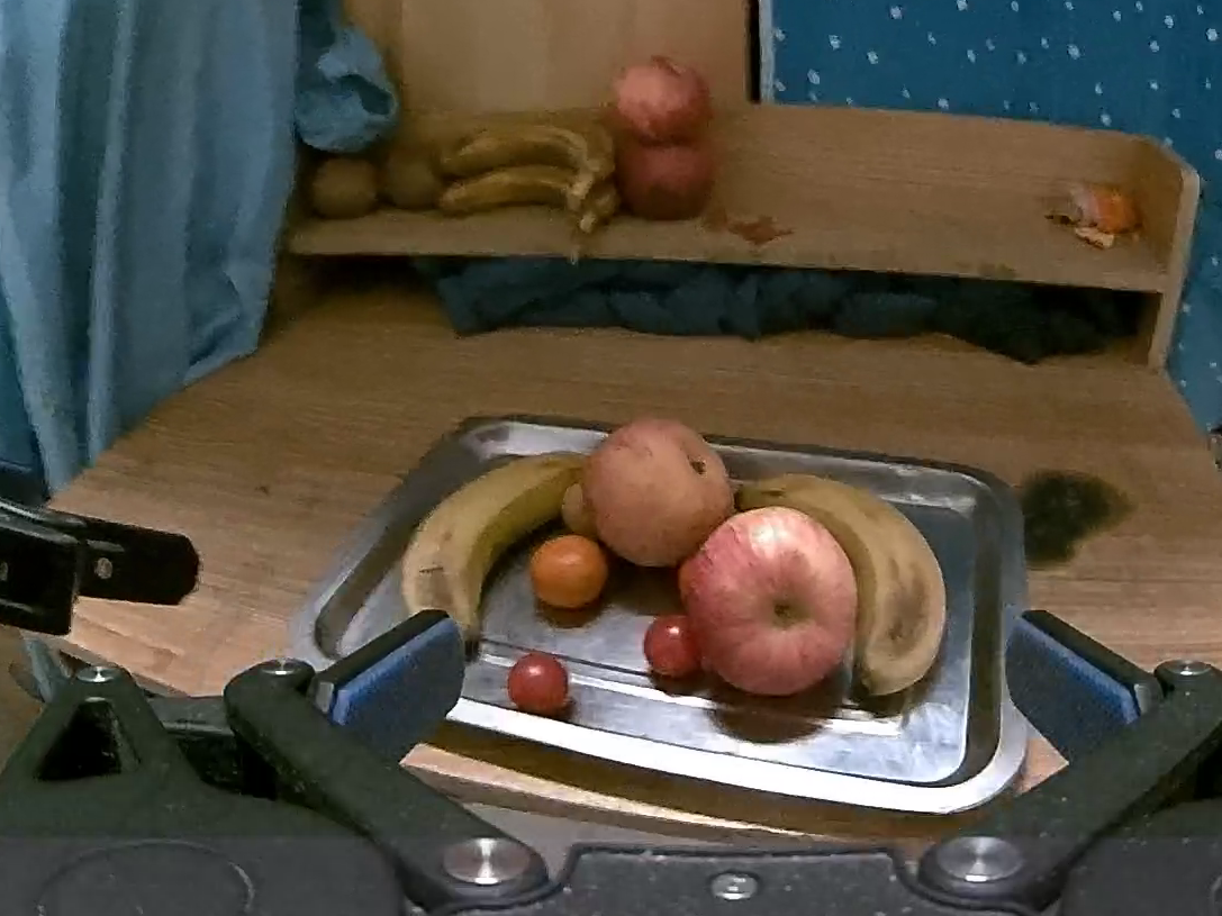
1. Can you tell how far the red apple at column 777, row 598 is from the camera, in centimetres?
It's roughly 29.0cm from the lens.
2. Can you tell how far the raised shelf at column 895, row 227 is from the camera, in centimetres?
It's roughly 56.0cm from the lens.
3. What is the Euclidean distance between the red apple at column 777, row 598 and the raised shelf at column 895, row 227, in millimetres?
345mm or so.
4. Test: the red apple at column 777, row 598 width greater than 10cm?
No.
